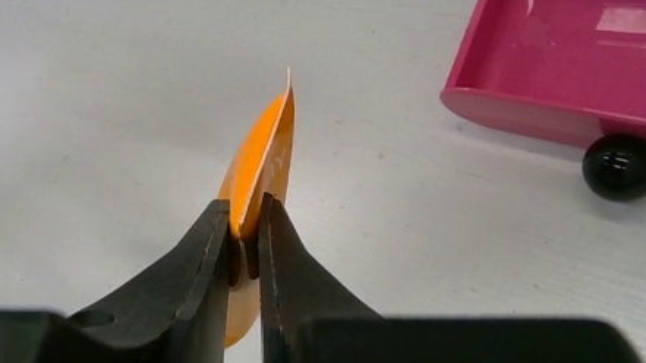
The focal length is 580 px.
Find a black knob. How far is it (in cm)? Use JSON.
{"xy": [620, 163], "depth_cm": 24.0}
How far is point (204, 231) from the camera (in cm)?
11.8
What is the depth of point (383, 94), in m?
0.36
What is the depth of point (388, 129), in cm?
34.6
